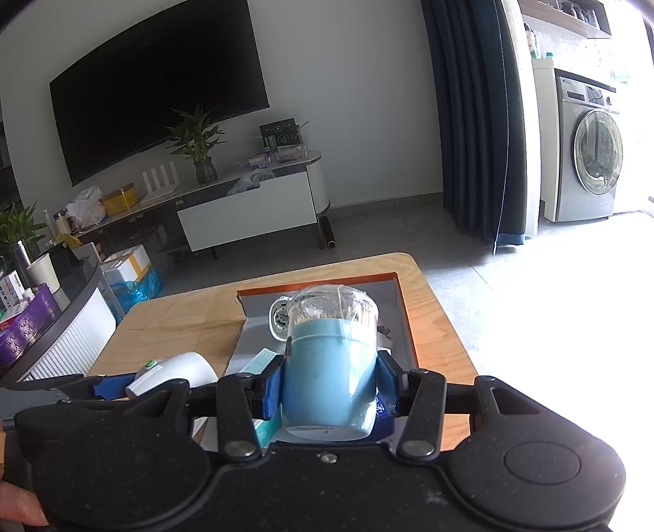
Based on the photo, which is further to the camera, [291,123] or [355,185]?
[355,185]

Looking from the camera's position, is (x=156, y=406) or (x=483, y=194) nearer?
(x=156, y=406)

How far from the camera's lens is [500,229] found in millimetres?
1145

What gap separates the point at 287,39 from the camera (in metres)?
1.191

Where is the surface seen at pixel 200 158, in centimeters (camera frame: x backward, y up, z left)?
(-132.0, 63.7, 64.2)

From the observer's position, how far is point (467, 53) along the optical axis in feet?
2.894

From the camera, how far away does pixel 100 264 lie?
1.284 meters

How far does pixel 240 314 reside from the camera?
0.472 m

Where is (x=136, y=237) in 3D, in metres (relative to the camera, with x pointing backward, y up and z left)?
(-1.382, 0.263, 1.031)

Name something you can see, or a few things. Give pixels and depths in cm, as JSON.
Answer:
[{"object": "blue toothpick jar", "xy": [328, 368], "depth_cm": 11.0}]

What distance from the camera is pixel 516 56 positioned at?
0.765 m

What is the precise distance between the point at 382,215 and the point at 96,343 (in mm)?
1543

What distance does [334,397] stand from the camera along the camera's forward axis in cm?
10.5

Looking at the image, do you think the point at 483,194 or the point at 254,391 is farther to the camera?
the point at 483,194

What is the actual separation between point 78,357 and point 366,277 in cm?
74.0

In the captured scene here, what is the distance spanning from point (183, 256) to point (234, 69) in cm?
113.2

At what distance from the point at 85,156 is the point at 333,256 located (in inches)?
67.31

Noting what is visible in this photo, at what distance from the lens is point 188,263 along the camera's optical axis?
1.671 m
